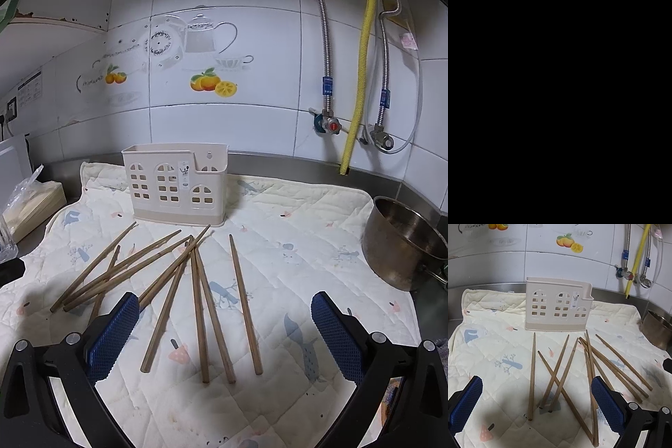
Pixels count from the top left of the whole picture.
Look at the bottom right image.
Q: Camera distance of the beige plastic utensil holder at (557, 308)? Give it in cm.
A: 35.8 centimetres.
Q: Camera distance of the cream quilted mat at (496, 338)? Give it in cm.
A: 32.1 centimetres.
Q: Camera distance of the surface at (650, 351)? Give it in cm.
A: 40.1 centimetres.
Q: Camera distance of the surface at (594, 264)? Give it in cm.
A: 45.4 centimetres.
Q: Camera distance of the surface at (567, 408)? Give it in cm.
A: 20.4 centimetres.
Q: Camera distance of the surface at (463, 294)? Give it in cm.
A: 32.8 centimetres.
